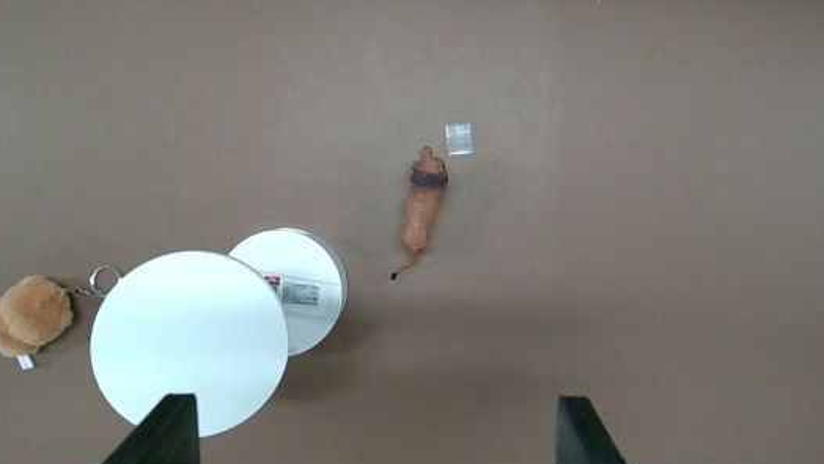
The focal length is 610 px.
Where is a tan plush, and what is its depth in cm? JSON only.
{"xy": [30, 315], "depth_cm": 55.2}
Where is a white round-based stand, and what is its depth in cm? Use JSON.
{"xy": [191, 323], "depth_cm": 37.4}
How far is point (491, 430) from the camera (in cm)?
59.3
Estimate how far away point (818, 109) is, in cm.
59.8
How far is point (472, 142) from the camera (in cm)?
59.7
